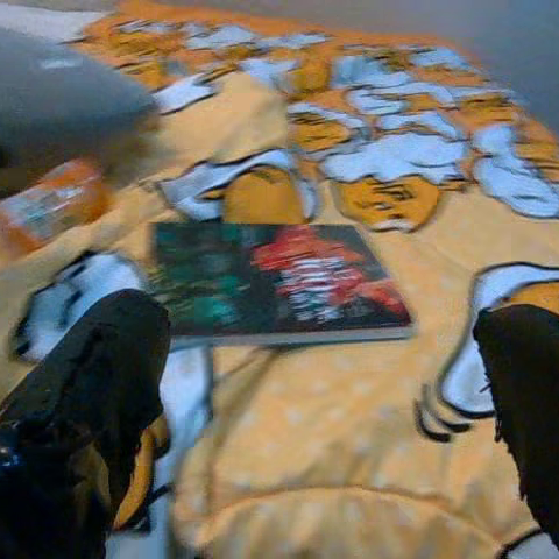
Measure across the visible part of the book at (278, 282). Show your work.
Real span ≈ 20.1 cm
Edges: (148, 277), (395, 288)
Span in the image = √((395 − 148)² + (288 − 277)²) = 247 px
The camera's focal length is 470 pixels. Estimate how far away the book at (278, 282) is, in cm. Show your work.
Distance from the camera = focal length × real span ÷ span in the image = 470 × 20.1 ÷ 247 = 38.2 cm
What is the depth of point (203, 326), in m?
0.332
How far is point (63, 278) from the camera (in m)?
0.369
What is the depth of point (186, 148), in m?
0.486
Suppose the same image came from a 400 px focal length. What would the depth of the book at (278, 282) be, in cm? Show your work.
Distance from the camera = focal length × real span ÷ span in the image = 400 × 20.1 ÷ 247 = 32.6 cm
